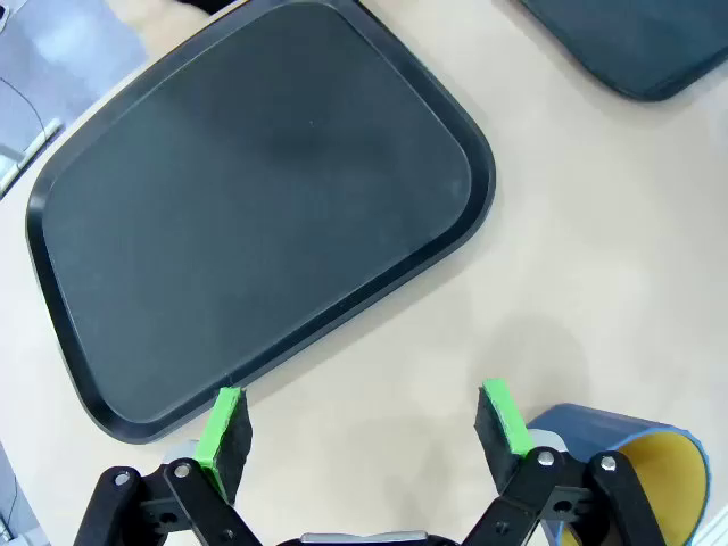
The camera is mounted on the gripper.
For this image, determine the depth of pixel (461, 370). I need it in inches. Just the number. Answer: 9.7
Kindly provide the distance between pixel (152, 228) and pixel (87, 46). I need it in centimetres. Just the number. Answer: 192.8
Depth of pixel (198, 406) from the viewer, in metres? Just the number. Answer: 0.244
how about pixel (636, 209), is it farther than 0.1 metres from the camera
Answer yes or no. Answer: yes
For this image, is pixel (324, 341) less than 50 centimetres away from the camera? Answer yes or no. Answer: yes
